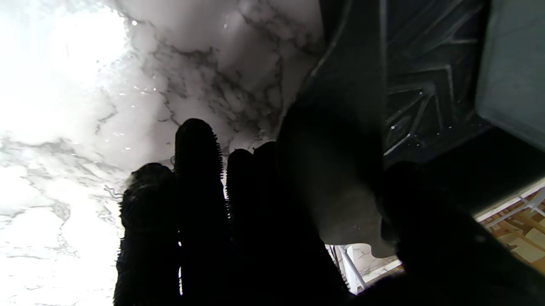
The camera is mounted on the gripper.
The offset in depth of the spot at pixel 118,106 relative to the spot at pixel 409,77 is -4.7 cm.
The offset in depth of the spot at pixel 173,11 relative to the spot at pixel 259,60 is -2.2 cm.
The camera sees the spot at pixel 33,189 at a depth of 11.3 cm.
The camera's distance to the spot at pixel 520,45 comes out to 12.1 cm.
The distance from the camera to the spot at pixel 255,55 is 10.7 cm.
